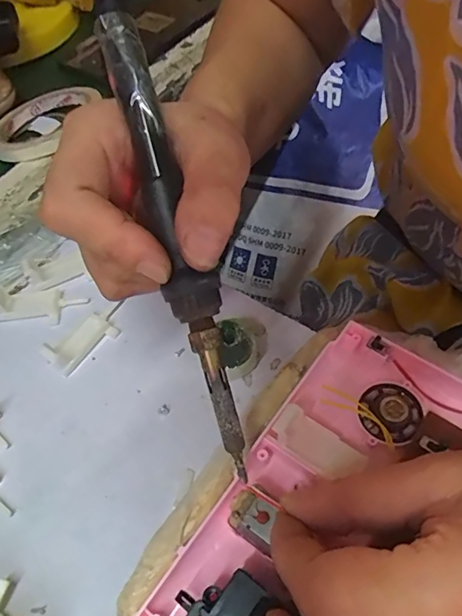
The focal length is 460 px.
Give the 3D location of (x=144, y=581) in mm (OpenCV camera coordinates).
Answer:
(-34, 107, 170)

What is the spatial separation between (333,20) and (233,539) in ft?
1.187

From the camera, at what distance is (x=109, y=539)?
213 millimetres

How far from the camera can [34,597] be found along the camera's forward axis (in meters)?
0.200

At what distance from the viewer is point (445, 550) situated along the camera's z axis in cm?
10.9

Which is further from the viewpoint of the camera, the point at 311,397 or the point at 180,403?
the point at 180,403

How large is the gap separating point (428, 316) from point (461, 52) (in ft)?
0.575

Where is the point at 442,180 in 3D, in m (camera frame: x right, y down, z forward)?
(0.098, -0.059, 0.220)

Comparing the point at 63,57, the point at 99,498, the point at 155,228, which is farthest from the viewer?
the point at 63,57

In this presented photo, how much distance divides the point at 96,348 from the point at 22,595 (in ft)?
0.438

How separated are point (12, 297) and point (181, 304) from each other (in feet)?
0.588

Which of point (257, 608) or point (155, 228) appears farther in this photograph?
point (155, 228)

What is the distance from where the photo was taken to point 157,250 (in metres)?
0.165

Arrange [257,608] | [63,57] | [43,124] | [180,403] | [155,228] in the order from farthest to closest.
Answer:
1. [63,57]
2. [43,124]
3. [180,403]
4. [155,228]
5. [257,608]

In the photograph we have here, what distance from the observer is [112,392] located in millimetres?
261

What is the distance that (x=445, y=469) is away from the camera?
0.458 feet

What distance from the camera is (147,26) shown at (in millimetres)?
563

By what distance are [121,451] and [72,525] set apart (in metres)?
0.042

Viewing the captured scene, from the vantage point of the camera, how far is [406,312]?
1.059ft

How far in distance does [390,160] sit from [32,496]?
1.147ft

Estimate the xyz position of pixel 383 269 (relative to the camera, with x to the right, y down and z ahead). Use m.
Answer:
(0.115, -0.028, 0.351)

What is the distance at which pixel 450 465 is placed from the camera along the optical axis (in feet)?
0.460

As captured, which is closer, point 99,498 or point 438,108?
point 438,108
